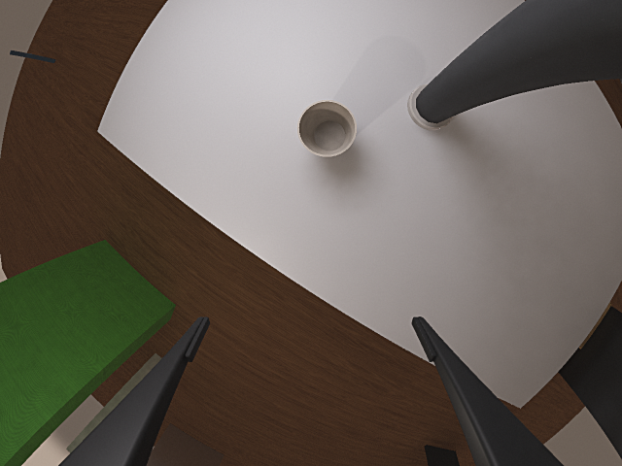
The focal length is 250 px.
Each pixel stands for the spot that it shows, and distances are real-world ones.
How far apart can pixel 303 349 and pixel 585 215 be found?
1478 mm

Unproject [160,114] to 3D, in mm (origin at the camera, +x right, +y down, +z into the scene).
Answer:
(-350, -277, 472)

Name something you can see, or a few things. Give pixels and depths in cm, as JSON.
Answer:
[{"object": "cup", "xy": [327, 128], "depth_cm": 43.9}]

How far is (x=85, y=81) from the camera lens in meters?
1.167

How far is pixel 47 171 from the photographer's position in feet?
4.624

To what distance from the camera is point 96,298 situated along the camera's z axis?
1.044 m

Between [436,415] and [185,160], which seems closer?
[185,160]

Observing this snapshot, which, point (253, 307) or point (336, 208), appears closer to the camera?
point (336, 208)

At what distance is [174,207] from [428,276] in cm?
132.1

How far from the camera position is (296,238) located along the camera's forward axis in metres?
0.500

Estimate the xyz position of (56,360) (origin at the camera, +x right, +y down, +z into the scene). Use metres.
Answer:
(-1.139, 0.573, 0.612)

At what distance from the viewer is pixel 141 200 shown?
131.3 cm

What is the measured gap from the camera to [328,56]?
40.7 centimetres

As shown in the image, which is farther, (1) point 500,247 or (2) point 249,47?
(1) point 500,247

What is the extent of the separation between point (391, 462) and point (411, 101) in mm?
2863

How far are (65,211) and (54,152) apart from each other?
1.856 feet

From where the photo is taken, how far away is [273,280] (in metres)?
1.311

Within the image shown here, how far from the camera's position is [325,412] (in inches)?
60.13
